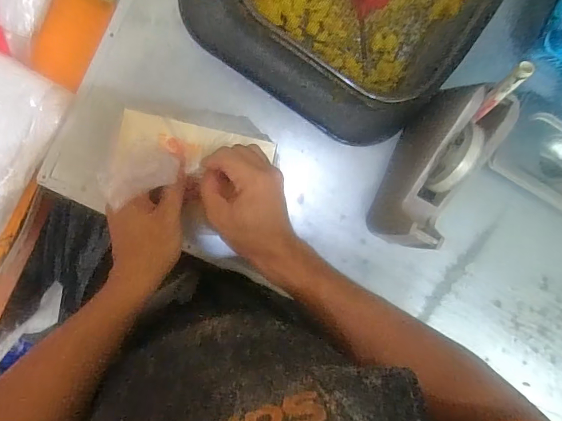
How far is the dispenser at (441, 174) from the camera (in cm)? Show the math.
Edges: (485, 83), (388, 242)
Actual span ≈ 22.3 cm
Span in pixels = √((485 − 388)² + (242 − 83)²) = 186 px
Focal length ≈ 420 px
Depth = focal length × actual span / span in pixels = 420 × 22.3 / 186 = 50.4 cm
